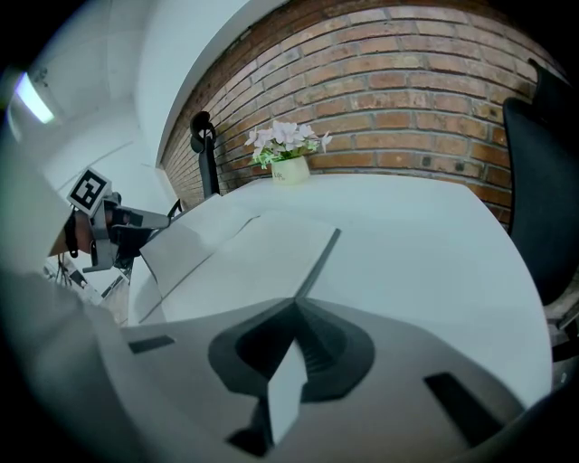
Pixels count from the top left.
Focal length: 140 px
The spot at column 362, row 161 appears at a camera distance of 40 cm.
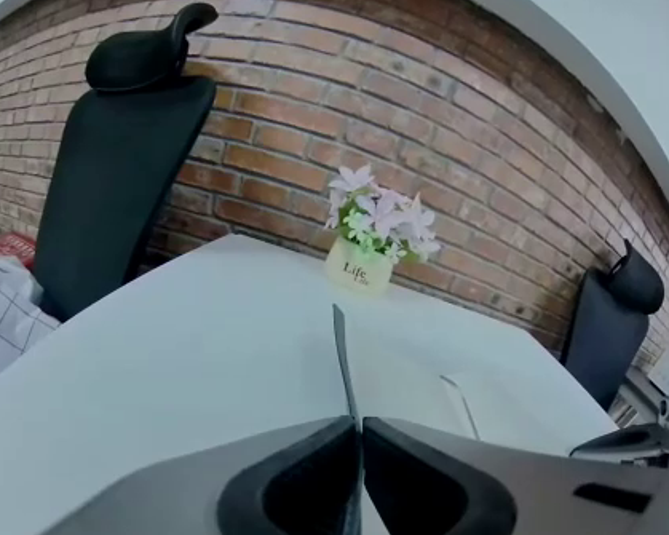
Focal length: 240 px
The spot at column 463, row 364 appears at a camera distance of 29 cm.
